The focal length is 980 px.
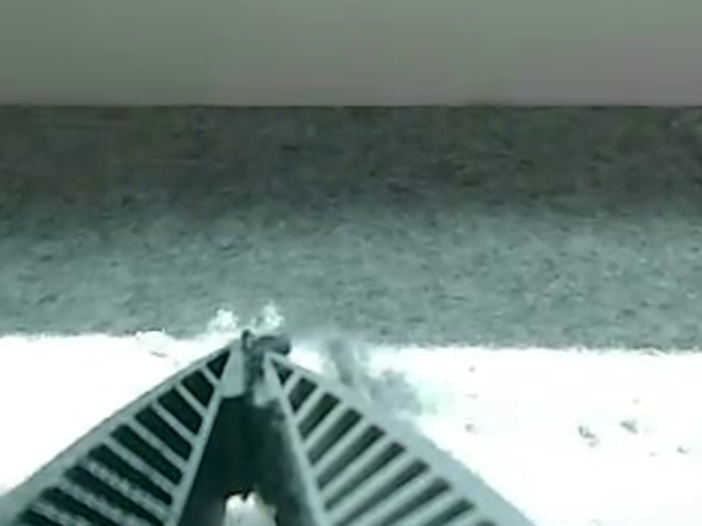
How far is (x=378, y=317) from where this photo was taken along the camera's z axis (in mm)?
346

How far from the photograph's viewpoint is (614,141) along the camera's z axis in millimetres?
442

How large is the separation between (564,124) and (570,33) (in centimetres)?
4.2

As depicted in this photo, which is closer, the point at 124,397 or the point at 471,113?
the point at 124,397

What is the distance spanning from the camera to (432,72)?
468 mm

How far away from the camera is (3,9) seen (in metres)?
0.461

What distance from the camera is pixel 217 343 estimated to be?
334mm

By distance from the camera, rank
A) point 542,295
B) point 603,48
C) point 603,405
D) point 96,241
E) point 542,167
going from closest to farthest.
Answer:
point 603,405, point 542,295, point 96,241, point 542,167, point 603,48

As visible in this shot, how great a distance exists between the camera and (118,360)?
12.94 inches

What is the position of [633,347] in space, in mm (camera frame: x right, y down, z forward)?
(93, 28, 330)

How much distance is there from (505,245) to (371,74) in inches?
5.28

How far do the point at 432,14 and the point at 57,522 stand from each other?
38.8 centimetres

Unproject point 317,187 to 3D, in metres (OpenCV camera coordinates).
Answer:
(-0.014, -0.033, 0.418)

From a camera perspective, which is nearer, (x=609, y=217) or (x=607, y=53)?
(x=609, y=217)

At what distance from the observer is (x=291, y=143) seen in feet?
1.469

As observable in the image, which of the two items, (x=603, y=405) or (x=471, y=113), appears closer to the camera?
(x=603, y=405)

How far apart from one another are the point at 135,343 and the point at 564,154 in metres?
0.210

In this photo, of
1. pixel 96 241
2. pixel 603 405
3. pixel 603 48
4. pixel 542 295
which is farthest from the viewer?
pixel 603 48

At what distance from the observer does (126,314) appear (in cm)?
34.9

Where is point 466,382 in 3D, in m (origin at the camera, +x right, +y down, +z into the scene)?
(0.037, 0.038, 0.317)

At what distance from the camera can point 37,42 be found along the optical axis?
0.471m

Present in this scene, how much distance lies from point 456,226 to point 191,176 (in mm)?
120

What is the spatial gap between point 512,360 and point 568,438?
3.6 centimetres
